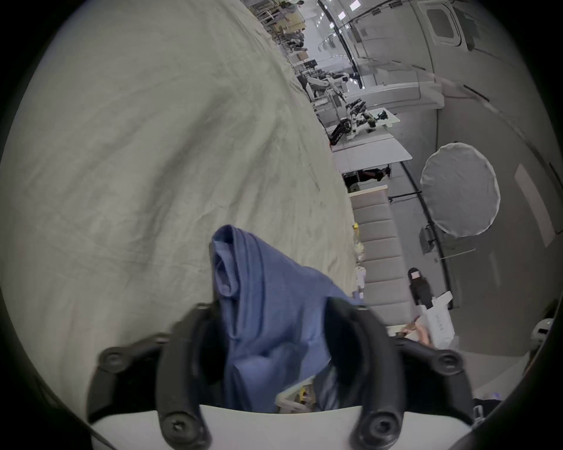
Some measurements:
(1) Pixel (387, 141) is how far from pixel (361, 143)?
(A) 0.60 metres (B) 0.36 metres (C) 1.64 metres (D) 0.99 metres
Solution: (A) 0.60 metres
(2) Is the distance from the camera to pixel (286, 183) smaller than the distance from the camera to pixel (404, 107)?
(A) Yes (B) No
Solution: (A) Yes
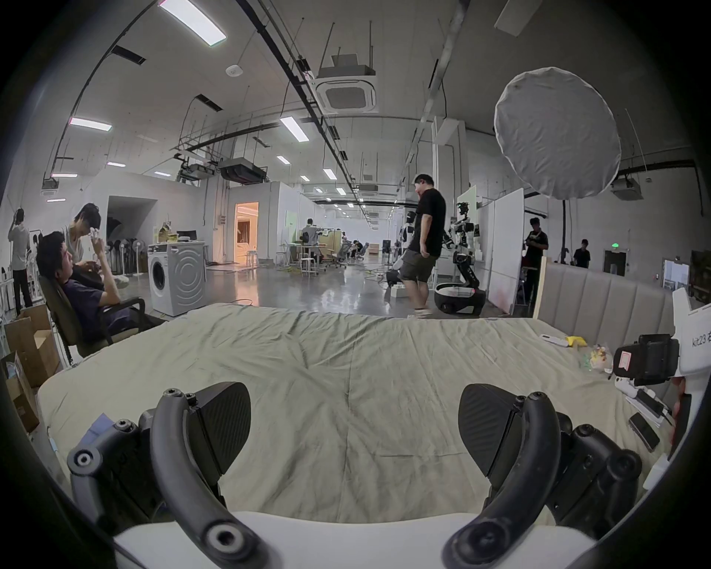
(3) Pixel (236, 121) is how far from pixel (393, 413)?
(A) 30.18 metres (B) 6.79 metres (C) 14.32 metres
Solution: (B) 6.79 metres
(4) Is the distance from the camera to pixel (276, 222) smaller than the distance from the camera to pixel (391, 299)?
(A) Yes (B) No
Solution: (B) No
